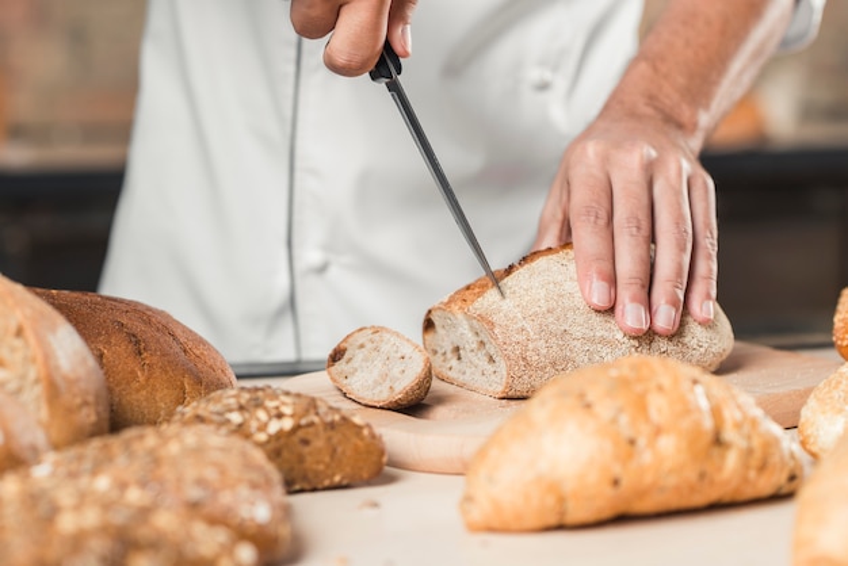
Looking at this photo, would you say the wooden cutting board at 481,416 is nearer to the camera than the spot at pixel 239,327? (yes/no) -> yes
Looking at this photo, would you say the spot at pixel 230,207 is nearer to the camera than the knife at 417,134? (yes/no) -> no
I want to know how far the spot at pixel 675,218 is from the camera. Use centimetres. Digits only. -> 109.3
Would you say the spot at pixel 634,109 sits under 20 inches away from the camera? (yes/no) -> no
